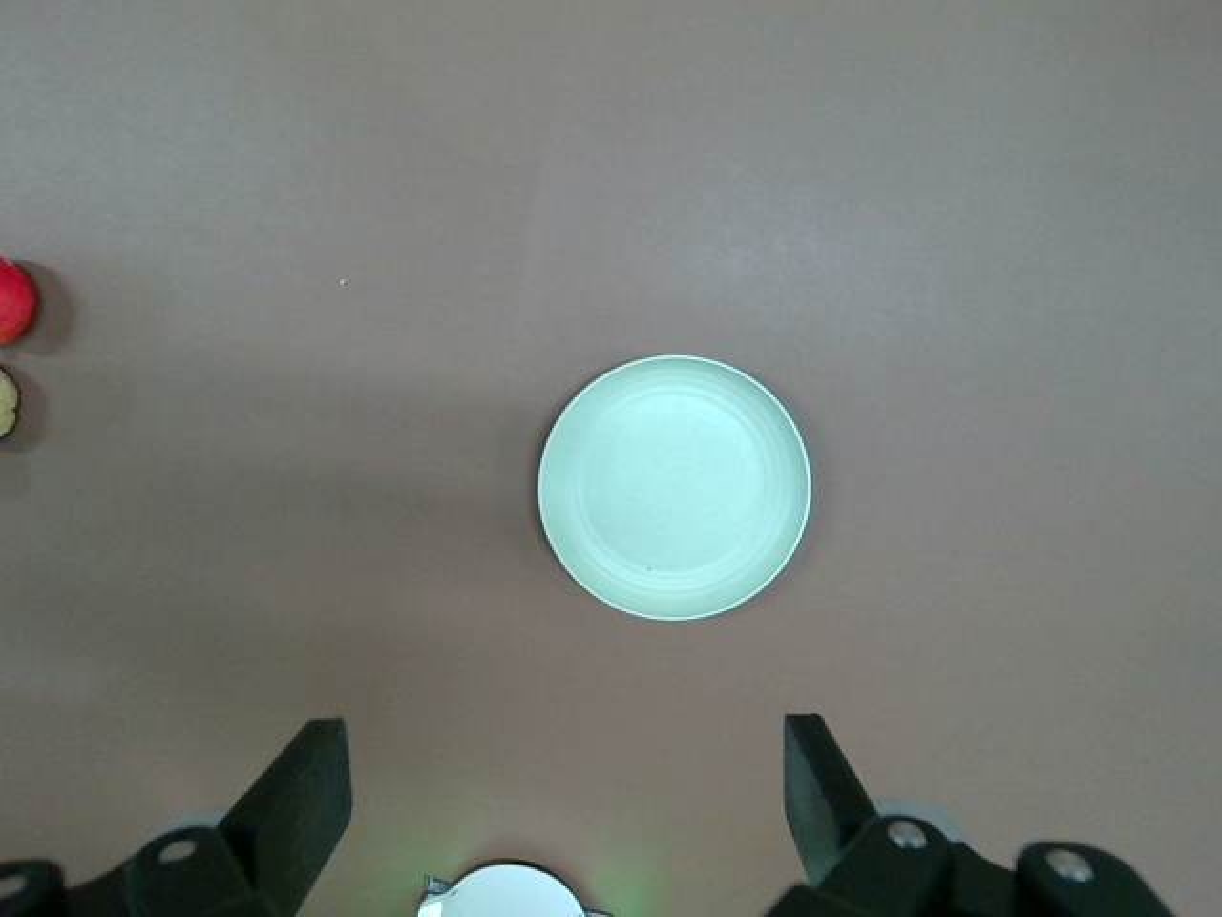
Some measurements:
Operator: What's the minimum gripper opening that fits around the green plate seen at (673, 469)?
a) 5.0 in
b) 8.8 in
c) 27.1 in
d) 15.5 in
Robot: b) 8.8 in
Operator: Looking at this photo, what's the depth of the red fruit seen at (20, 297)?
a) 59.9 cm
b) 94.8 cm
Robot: a) 59.9 cm
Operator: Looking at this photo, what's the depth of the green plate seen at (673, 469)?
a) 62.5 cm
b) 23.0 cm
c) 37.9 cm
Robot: a) 62.5 cm
